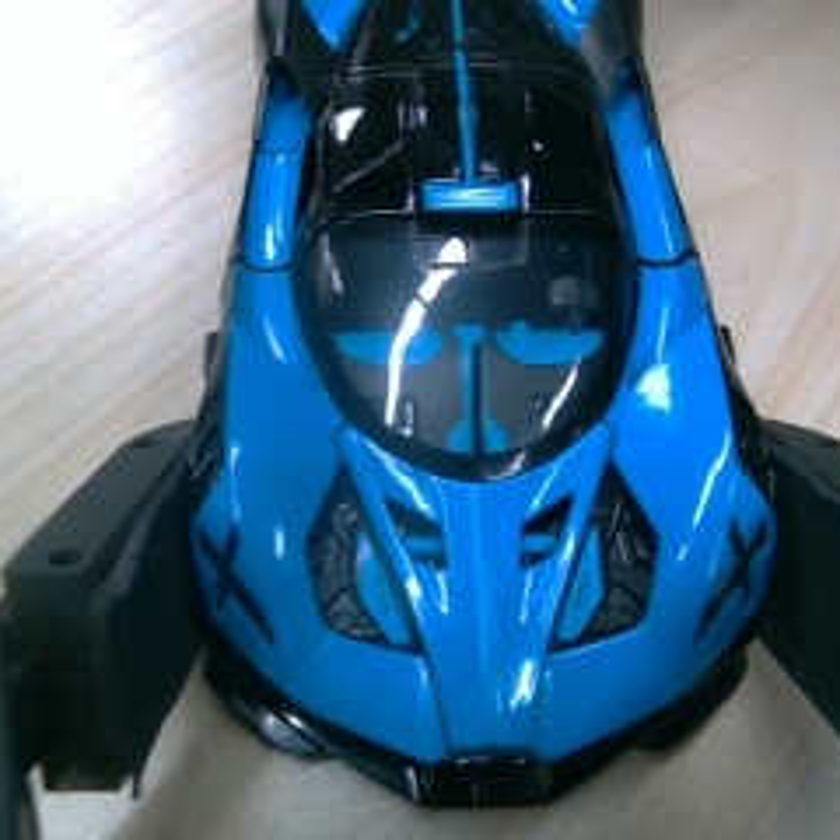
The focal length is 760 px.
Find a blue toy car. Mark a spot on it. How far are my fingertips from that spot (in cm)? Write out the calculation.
Where the fingertips would meet: pixel (464, 470), depth ≈ 11.4 cm
Blue toy car: pixel (484, 526), depth ≈ 7.7 cm
Ahead = object depth - fingertip depth = 7.7 - 11.4 = -3.7 cm
Right of the fingertips ≈ -0.1 cm
Down from the fingertips ≈ 0.3 cm
Distance = sqrt(ahead^2 + right^2 + down^2) = sqrt((-3.7)^2 + (-0.1)^2 + 0.3^2) = 3.7 cm
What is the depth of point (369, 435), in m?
0.081
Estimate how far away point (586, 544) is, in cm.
7.7
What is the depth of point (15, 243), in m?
0.136
